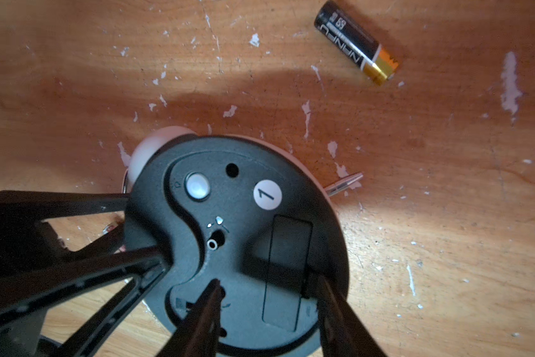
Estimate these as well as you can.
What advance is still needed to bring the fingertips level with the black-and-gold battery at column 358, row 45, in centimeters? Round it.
6
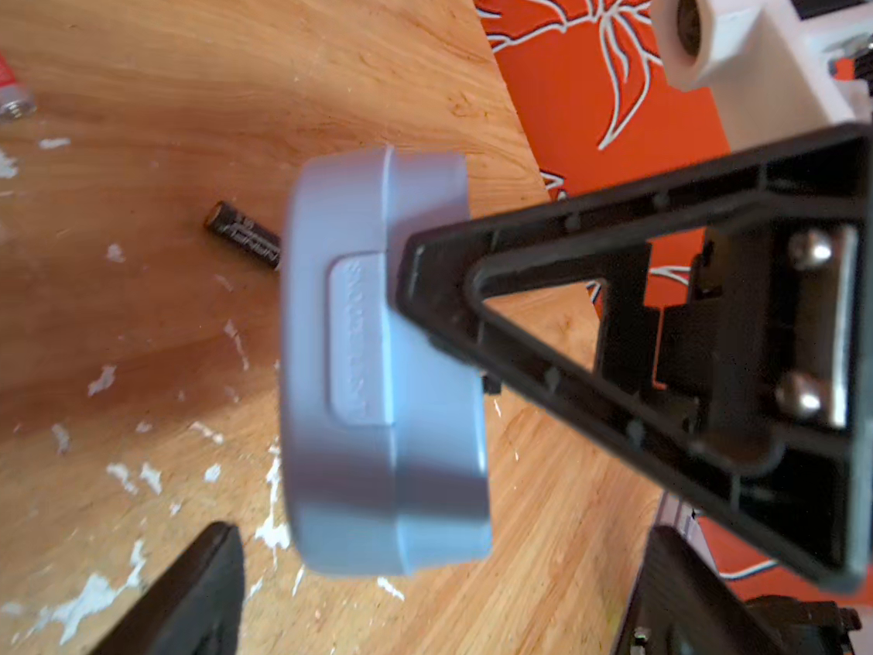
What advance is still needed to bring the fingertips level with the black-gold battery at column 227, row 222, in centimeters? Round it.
15
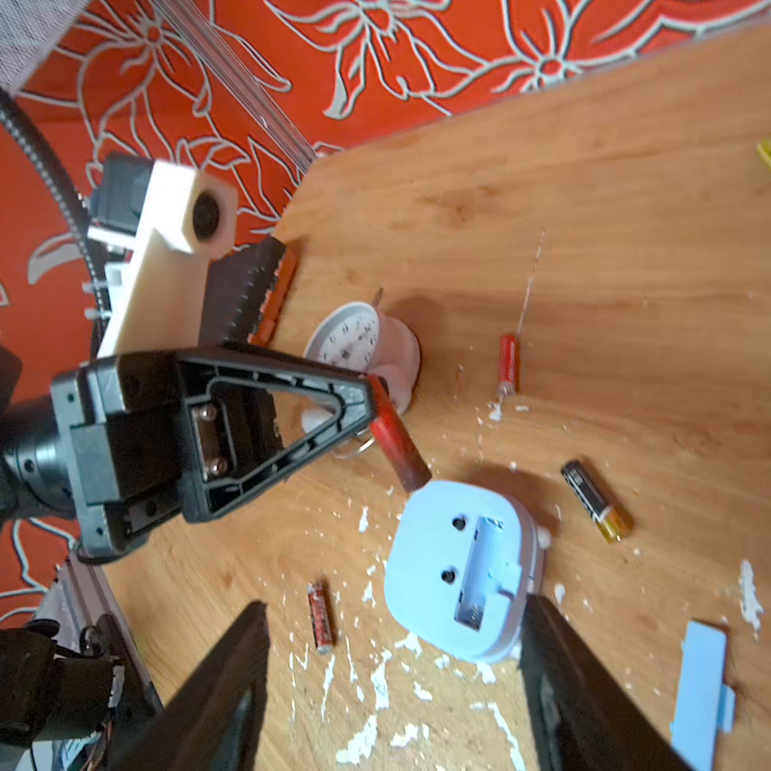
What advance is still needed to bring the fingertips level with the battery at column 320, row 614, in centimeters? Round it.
16
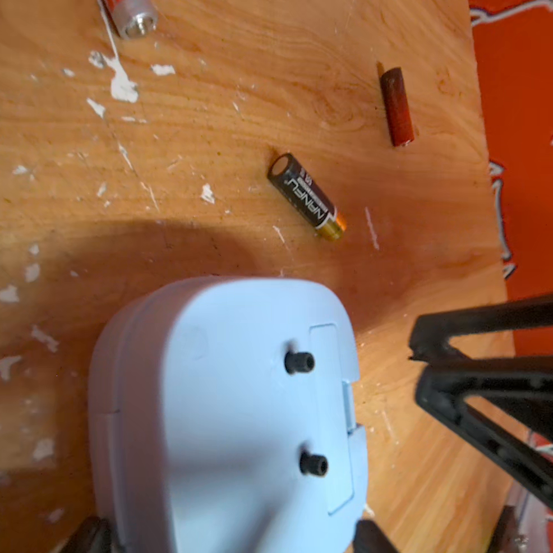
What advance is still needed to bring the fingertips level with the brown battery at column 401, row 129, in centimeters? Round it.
24
